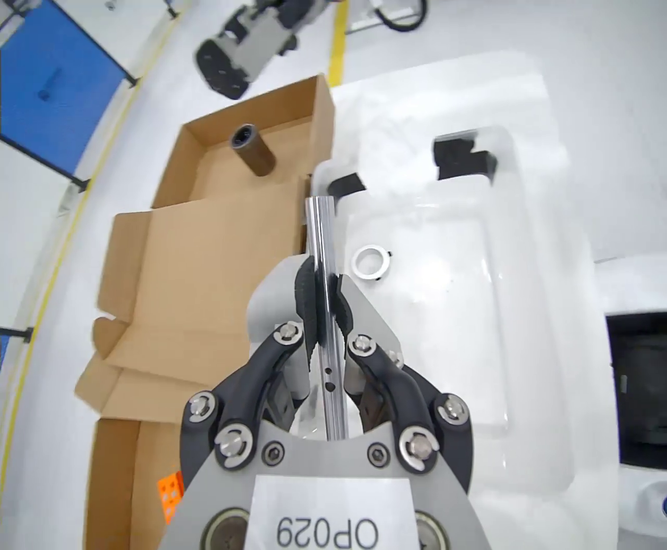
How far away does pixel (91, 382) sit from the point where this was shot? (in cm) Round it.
about 35cm
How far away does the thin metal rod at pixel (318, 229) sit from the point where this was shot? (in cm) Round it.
about 13cm
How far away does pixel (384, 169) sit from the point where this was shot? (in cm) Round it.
about 37cm
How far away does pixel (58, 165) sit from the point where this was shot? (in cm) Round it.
about 199cm
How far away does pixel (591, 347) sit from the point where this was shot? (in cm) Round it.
about 22cm
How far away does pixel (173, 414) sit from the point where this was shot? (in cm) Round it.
about 29cm
